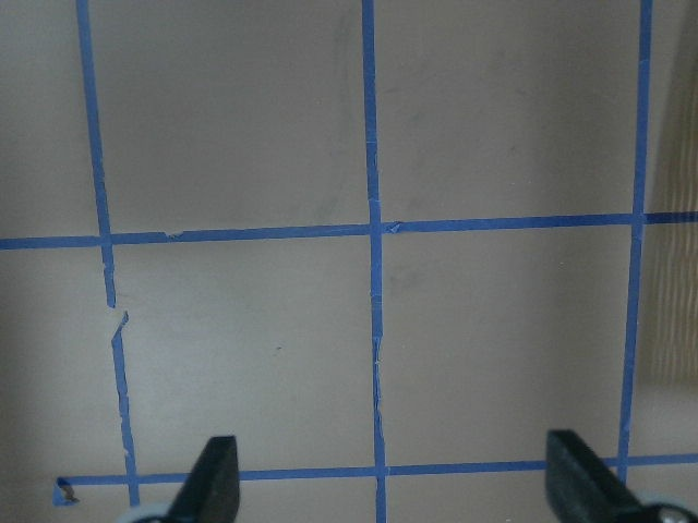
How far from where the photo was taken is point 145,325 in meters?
0.474

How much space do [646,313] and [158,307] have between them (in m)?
0.454

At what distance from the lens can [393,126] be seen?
0.443 meters

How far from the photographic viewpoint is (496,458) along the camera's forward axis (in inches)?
19.61

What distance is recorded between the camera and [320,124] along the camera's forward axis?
1.452ft

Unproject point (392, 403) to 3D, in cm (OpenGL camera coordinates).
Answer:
(3.9, -13.7, -48.8)

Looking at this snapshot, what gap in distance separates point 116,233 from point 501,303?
35.8 centimetres

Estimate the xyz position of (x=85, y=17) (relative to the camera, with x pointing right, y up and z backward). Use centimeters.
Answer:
(-22.4, 20.6, -42.6)

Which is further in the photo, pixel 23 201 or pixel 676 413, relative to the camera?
pixel 676 413

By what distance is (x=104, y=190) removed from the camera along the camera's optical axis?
0.452m

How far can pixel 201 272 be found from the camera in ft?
1.527

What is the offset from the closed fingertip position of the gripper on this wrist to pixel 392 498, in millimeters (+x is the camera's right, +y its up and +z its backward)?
(29, -179, -345)

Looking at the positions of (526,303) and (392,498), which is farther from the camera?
(392,498)

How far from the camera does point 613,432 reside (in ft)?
1.618

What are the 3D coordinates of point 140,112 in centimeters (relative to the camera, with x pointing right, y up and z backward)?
(-18.3, 12.9, -44.0)

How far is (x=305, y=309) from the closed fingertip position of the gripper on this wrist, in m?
0.316

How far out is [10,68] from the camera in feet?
1.421

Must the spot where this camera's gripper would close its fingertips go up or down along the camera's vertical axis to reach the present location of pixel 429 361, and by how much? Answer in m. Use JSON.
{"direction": "down", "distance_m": 0.037}

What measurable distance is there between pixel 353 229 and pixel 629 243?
0.251m

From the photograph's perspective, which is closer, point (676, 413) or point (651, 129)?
point (651, 129)

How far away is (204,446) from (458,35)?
0.445 metres

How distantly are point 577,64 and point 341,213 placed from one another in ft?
0.784

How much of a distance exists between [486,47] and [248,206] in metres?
0.248

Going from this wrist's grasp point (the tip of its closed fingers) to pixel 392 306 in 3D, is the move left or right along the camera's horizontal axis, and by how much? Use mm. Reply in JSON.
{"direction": "right", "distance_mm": 26}

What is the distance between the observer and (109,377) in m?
0.482
